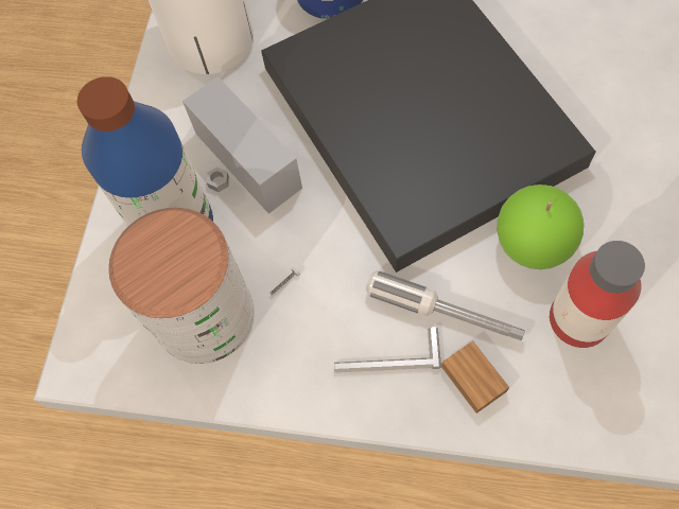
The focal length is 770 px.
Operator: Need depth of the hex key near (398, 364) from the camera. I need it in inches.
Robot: ~21.6 inches
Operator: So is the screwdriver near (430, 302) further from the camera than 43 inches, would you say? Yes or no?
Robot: no
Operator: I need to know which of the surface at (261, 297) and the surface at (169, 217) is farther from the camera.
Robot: the surface at (261, 297)
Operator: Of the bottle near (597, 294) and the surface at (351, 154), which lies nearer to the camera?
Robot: the bottle near (597, 294)
